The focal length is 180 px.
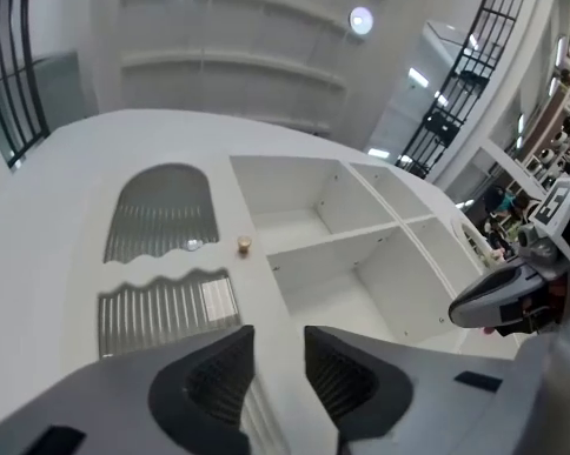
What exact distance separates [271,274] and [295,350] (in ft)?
0.337

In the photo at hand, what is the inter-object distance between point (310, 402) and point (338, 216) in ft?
1.912

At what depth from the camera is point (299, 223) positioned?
0.687 meters

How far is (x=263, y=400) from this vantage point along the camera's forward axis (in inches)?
5.37

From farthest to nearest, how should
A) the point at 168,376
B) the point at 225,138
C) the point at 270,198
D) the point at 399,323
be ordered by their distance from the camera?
the point at 225,138 → the point at 270,198 → the point at 399,323 → the point at 168,376

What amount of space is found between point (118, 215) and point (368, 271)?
26.08 inches

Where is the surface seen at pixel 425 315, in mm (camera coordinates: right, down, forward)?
(377, 228, 369)

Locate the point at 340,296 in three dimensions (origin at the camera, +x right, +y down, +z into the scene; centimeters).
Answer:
(17.6, 21.5, 51.7)

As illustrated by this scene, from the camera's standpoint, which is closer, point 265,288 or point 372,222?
point 265,288

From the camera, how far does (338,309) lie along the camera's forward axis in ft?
1.599

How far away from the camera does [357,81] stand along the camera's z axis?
11.569ft

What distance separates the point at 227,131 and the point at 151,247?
1262 millimetres

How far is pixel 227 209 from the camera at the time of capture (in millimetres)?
296

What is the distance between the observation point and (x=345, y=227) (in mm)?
623

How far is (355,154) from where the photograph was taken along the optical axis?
1498 mm

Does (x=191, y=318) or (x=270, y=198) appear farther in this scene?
(x=270, y=198)

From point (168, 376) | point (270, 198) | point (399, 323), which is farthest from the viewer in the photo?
point (270, 198)

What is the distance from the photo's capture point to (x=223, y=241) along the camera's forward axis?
0.828ft

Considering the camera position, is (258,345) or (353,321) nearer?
(258,345)

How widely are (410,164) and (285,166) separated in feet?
14.278

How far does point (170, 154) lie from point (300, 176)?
404 millimetres

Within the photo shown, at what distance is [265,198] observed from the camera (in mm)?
612

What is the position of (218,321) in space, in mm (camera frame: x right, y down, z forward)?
(-78, 110, 184)
